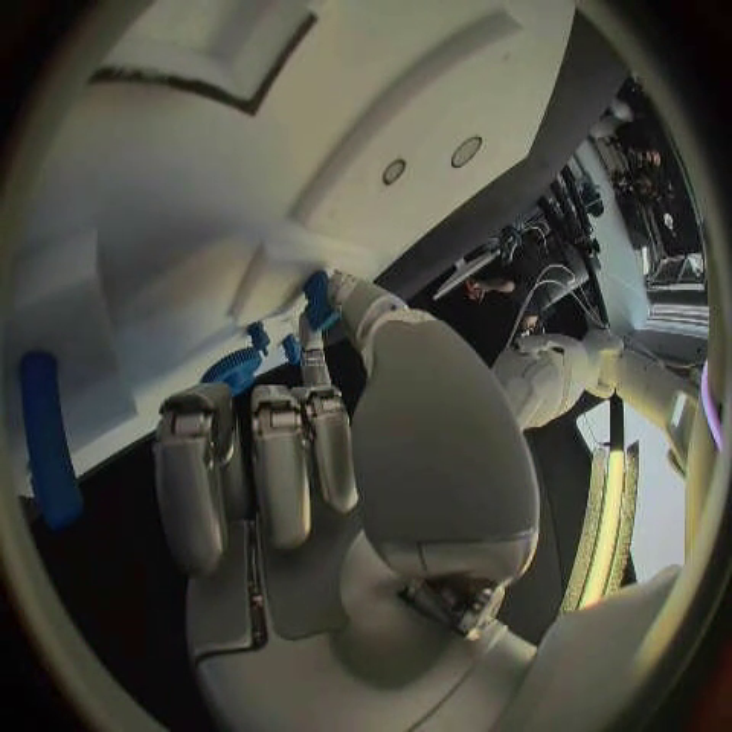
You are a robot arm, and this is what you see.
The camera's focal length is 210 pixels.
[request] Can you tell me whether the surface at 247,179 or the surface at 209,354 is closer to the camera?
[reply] the surface at 247,179
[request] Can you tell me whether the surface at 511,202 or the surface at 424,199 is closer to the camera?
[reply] the surface at 424,199
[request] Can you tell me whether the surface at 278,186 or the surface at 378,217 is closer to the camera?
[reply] the surface at 278,186
